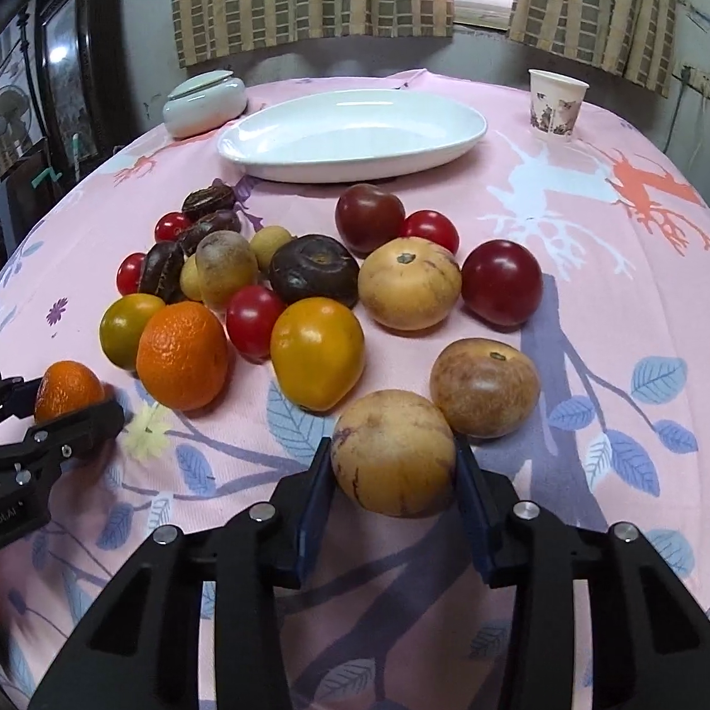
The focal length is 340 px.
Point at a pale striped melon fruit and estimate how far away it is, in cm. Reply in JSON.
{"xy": [394, 452], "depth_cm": 9.6}
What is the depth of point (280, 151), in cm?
27.4
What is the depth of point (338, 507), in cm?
11.4
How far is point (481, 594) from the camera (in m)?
0.10
